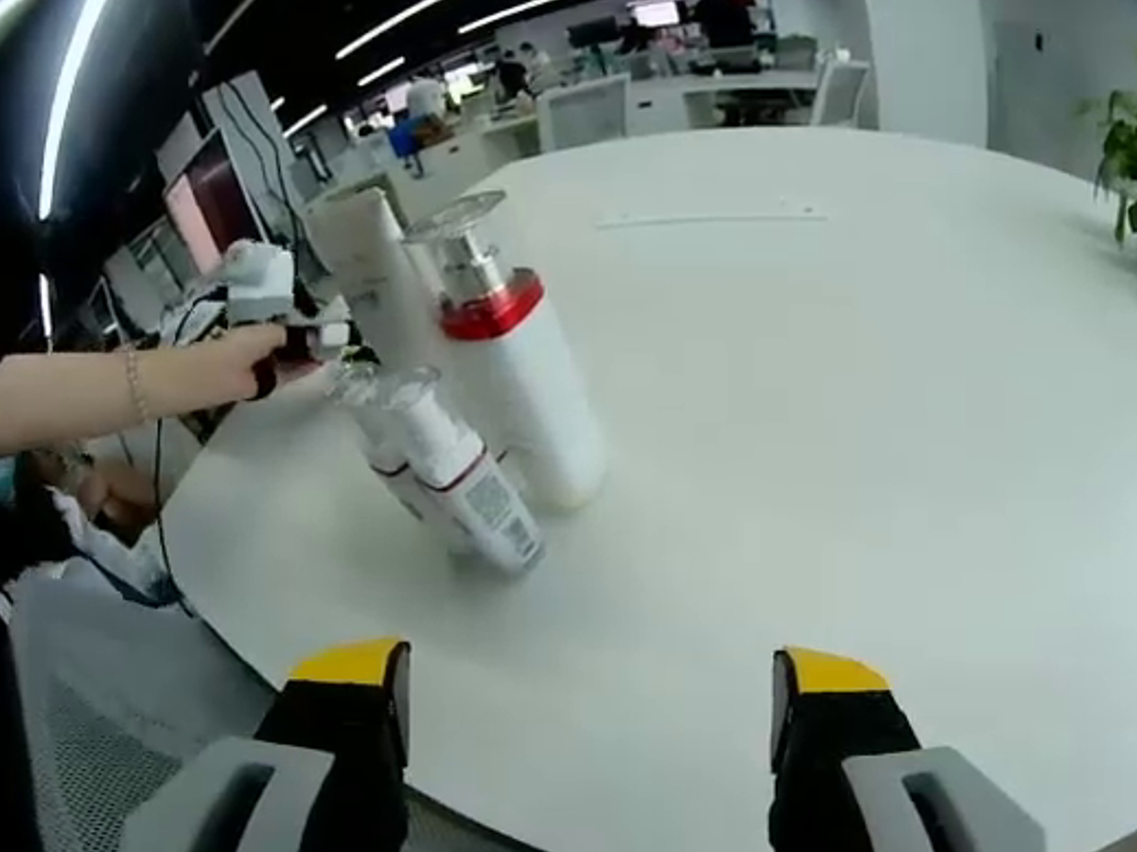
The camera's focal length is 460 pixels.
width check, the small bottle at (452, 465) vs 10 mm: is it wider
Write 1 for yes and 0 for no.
1
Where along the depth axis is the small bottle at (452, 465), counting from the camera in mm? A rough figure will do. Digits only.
176
